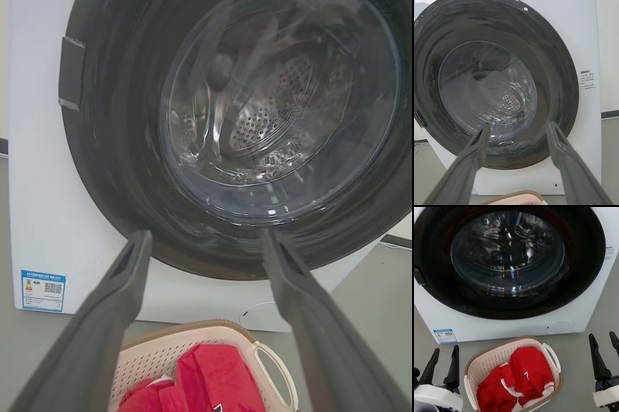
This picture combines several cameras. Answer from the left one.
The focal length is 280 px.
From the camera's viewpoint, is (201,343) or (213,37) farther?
(201,343)

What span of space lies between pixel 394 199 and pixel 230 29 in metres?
0.330

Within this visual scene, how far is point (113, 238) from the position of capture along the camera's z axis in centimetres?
41.7

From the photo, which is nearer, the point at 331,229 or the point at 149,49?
the point at 149,49

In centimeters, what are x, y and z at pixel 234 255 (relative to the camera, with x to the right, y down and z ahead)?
(4.4, 7.6, 42.4)

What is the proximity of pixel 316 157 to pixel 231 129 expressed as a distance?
14.2cm

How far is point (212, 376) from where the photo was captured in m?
0.422

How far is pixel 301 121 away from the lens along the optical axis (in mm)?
383

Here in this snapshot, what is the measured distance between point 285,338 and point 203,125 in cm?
54.8

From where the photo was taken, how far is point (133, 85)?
11.31 inches

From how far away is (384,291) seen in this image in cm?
93.8

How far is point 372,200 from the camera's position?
16.05 inches

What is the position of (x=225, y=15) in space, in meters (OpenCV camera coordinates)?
(0.020, -0.194, 0.275)

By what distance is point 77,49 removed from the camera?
24.2 centimetres

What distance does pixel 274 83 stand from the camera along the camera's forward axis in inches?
13.62

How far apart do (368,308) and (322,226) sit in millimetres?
594

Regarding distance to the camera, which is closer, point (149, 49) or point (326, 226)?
point (149, 49)

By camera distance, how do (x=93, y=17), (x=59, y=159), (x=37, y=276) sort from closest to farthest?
(x=93, y=17)
(x=59, y=159)
(x=37, y=276)

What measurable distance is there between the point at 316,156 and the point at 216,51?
21.3 centimetres

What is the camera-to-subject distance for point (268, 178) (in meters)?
0.421

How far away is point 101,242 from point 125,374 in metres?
0.197

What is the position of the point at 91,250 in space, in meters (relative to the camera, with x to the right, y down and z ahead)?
(-0.175, 0.069, 0.429)

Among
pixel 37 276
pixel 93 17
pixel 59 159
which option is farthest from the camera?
pixel 37 276
